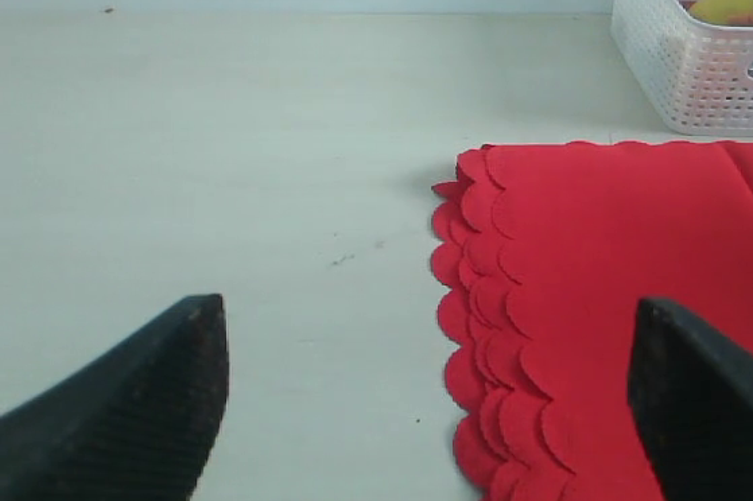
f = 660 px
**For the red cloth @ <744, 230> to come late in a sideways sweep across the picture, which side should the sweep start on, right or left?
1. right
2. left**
2.

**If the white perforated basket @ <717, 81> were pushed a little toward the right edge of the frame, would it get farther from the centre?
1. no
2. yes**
2.

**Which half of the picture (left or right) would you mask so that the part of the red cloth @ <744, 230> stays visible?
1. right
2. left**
2.

